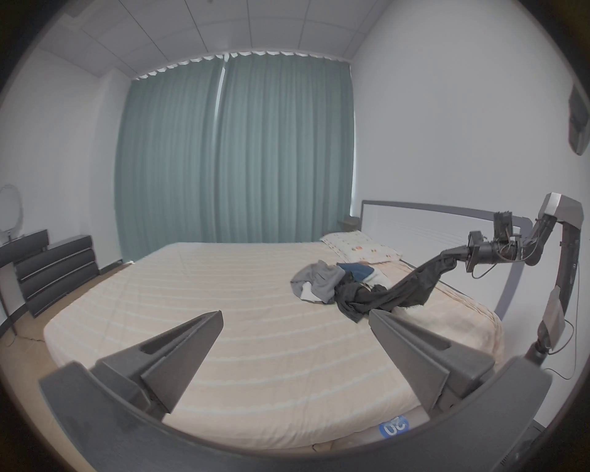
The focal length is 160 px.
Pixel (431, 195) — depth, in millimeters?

About 780 millimeters.

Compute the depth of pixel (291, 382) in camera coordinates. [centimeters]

About 30.8 centimeters.

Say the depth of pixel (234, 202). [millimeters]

About 1753 millimeters.

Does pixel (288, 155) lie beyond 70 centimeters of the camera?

Yes.

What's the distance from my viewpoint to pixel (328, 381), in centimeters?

About 30.9 centimeters.

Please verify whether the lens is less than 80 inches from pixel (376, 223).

Yes.

